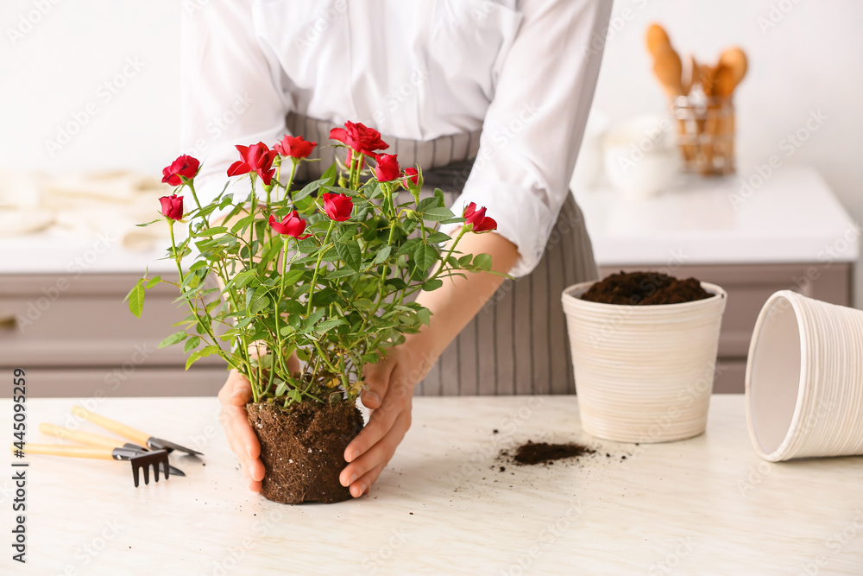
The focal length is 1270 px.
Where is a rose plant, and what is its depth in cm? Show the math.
Position in the image: (308, 267)
Opposite edges: (135, 313), (484, 212)
Apparent size = √((484 - 135)² + (313 - 212)²) = 363 px
Physical size ≈ 35.8 cm
Distance = focal length · physical size / apparent size = 1270 · 35.8 / 363 = 125.3 cm
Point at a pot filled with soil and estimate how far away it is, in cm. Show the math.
Position in the image: (644, 355)
Opposite edges: (644, 272), (644, 441)
Apparent size = 441 - 272 = 169 px
Physical size ≈ 19.1 cm
Distance = focal length · physical size / apparent size = 1270 · 19.1 / 169 = 143.5 cm
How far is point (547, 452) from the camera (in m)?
1.417
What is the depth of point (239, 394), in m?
1.327
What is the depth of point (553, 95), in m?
1.621
